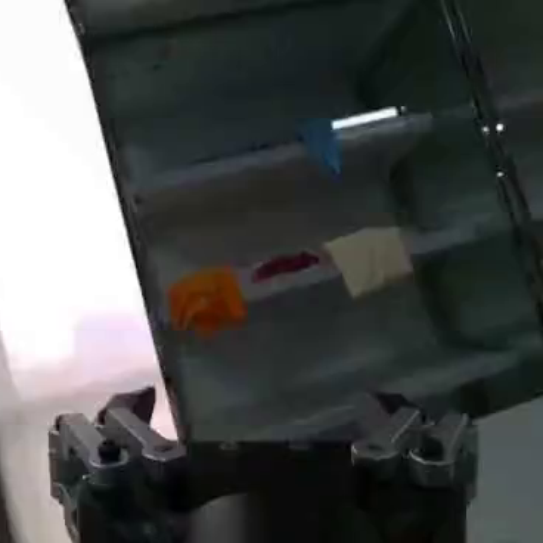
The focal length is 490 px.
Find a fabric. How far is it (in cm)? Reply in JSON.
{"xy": [369, 256], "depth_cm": 126.4}
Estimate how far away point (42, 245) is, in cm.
175.9
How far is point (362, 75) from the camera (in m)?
1.694
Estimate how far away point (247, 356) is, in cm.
155.9
